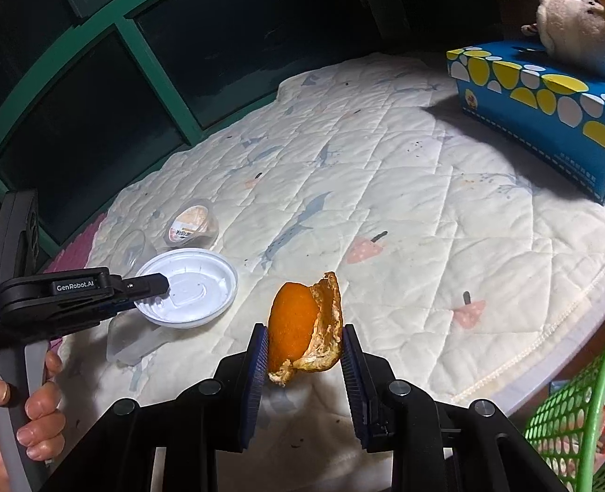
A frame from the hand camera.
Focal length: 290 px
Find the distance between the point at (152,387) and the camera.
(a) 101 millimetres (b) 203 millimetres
b
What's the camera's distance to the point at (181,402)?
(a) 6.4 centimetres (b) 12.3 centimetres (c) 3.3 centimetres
a
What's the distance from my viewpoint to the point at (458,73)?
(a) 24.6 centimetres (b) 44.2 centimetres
a
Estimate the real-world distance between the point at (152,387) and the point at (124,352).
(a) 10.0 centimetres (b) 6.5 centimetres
b
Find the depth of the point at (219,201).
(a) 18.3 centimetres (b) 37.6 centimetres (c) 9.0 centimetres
b
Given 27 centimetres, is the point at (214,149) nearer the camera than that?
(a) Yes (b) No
b
